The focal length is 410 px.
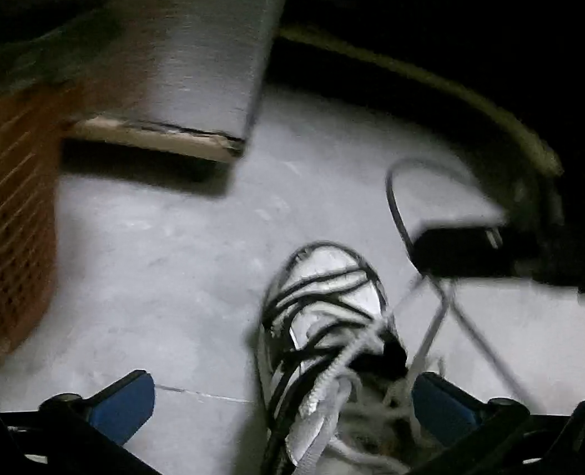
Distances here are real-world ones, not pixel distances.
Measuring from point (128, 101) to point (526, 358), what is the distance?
0.442 m

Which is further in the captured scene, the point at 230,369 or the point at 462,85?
the point at 462,85

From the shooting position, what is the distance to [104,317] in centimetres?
27.6

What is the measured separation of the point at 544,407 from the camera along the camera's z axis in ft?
1.038

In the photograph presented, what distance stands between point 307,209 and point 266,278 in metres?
0.106

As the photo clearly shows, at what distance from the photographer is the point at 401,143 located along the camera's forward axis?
1.916ft

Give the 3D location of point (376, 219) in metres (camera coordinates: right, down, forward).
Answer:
(0.089, -0.020, 0.437)

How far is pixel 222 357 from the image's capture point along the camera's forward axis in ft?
0.921

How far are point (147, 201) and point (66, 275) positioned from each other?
109mm

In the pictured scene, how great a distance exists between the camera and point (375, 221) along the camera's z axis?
17.12 inches

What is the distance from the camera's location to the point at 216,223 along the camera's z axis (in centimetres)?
37.2

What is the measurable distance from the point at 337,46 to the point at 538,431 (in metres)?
0.530

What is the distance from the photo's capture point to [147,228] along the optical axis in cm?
34.7

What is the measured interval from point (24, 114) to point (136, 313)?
17.3 cm

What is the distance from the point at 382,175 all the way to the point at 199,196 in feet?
0.768

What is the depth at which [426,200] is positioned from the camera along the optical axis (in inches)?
19.47

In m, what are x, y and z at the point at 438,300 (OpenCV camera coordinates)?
(0.140, 0.058, 0.376)

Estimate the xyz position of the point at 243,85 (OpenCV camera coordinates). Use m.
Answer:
(-0.039, -0.123, 0.315)

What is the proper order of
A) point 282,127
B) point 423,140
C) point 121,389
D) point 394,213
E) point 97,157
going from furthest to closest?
point 423,140
point 282,127
point 394,213
point 97,157
point 121,389

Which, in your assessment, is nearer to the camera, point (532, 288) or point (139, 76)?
point (139, 76)

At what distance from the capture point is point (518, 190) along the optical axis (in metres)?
0.608

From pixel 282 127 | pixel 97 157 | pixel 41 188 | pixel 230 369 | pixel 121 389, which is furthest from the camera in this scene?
pixel 282 127

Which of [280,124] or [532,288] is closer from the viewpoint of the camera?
[532,288]
